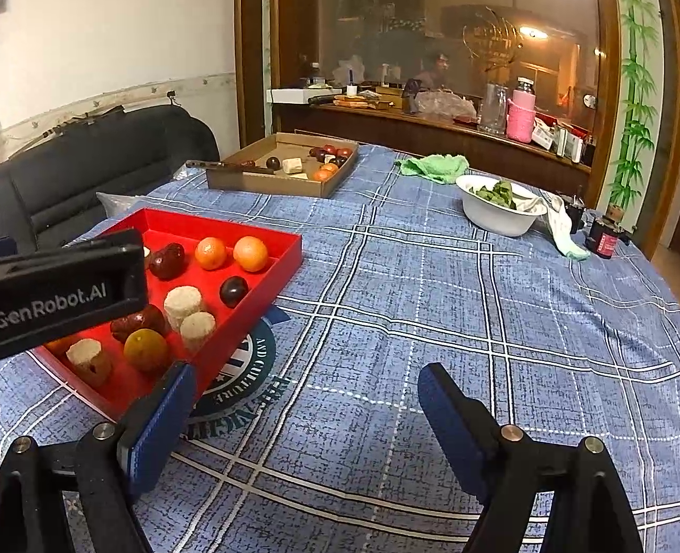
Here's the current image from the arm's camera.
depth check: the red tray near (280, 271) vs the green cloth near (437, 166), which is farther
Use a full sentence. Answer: When the red tray near (280, 271) and the green cloth near (437, 166) are compared by camera distance, the farther is the green cloth.
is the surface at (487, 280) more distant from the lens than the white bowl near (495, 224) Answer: no
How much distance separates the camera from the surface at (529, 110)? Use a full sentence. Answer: The surface at (529, 110) sits 27.1 inches from the camera.
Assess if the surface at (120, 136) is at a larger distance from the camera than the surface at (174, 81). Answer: no
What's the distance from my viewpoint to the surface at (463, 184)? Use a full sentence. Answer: The surface at (463, 184) lies at roughly 17.9 inches from the camera.
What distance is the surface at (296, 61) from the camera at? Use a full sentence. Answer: The surface at (296, 61) is at a depth of 45.8 inches.
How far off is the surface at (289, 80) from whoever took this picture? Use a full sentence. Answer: From the viewpoint of this photo, the surface at (289, 80) is 46.7 inches away.
